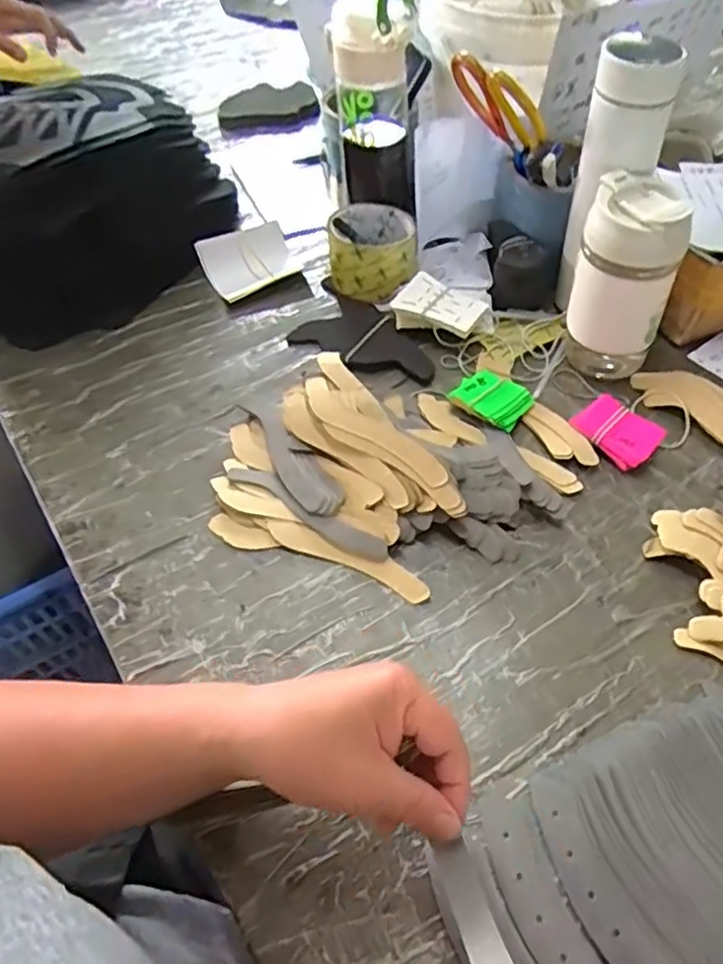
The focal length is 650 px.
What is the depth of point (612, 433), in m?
0.551
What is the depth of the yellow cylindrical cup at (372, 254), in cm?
67.1
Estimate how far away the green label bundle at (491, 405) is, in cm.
58.2
